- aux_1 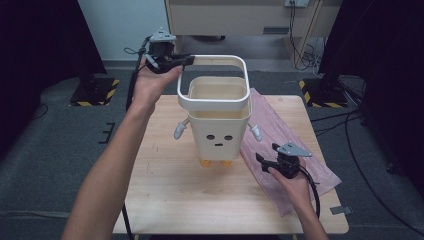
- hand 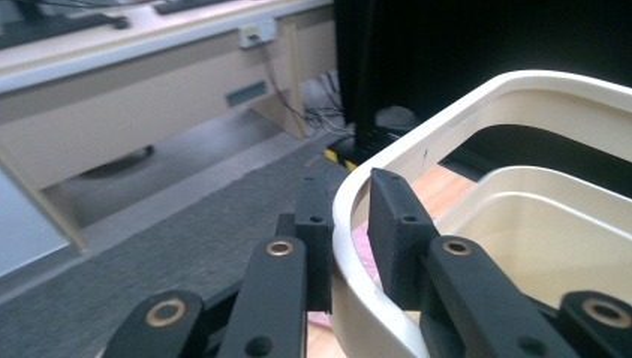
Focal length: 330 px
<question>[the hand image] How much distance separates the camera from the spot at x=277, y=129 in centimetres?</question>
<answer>194.6</answer>
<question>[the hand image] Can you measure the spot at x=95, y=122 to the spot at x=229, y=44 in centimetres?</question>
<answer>58.9</answer>
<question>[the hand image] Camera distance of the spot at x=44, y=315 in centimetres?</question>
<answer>112.0</answer>
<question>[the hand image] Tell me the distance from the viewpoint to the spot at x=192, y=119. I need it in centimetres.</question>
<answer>140.0</answer>
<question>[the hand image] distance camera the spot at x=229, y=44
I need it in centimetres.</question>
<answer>133.0</answer>
